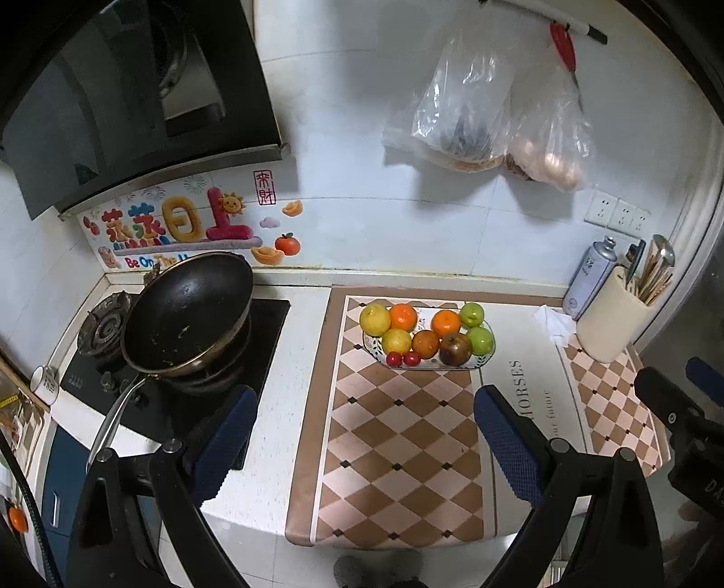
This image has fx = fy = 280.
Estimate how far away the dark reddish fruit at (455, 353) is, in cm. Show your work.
Actual size ≈ 6.3 cm
Edges: (455, 333), (455, 367)
Apparent size = 367 − 333 = 34 px
Distance = focal length × actual size ÷ apparent size = 280 × 6.3 ÷ 34 = 51.9 cm
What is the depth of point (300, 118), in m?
0.407
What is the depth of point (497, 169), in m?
0.451
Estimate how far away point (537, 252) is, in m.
0.580
